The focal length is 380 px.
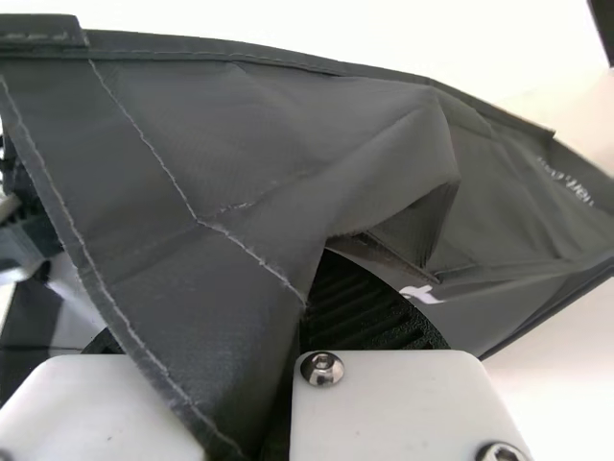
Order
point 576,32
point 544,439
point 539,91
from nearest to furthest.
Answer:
1. point 544,439
2. point 576,32
3. point 539,91

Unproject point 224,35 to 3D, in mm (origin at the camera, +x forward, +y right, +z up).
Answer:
(495, -109, 258)

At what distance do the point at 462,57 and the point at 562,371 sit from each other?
1.216 feet

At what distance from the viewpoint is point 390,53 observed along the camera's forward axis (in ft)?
1.576

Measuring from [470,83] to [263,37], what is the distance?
283 millimetres

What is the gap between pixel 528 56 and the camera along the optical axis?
0.442 m

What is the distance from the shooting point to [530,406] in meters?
0.371

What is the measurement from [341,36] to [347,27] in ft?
0.053

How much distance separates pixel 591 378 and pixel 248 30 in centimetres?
54.1

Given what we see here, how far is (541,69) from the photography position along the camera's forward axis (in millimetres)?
457

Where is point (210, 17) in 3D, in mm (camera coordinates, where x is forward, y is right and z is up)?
(476, -124, 270)

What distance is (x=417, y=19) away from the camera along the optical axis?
1.401 feet

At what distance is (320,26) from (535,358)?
0.446m

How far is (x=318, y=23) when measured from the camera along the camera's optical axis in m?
0.458

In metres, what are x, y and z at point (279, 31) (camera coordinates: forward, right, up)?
(0.480, -0.036, 0.254)

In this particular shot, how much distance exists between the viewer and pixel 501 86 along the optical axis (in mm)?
497

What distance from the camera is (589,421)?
33.6 centimetres

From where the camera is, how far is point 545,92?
1.564 ft

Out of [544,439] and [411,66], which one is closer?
[544,439]

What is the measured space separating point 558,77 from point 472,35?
130mm

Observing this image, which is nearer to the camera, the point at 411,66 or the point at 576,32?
the point at 576,32

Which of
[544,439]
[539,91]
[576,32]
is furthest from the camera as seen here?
[539,91]
